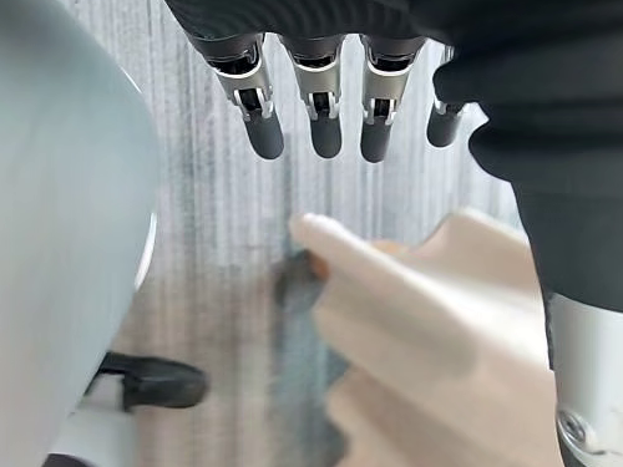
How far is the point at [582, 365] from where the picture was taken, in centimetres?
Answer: ~7.0 centimetres
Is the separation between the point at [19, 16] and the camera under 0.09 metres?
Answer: No
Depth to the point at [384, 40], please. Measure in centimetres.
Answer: ~12.0 centimetres
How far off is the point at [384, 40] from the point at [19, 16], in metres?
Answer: ~0.166 metres
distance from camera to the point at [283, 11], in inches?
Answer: ~3.2 inches
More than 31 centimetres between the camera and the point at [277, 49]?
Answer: Yes
